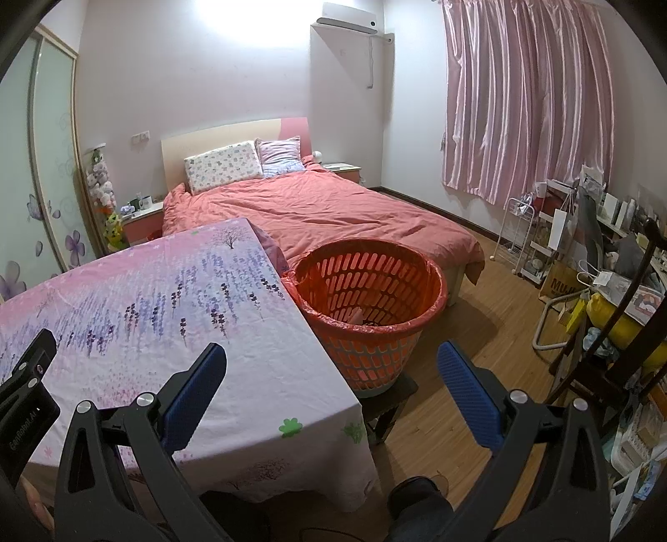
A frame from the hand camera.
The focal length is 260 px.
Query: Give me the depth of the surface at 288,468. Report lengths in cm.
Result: 23 centimeters, roughly.
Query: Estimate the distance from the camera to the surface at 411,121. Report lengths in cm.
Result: Its depth is about 254 centimeters.
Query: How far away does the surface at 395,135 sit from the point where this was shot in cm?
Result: 281 centimeters.
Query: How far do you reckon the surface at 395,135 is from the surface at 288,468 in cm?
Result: Approximately 332 centimeters.
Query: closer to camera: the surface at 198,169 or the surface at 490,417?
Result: Closer: the surface at 490,417
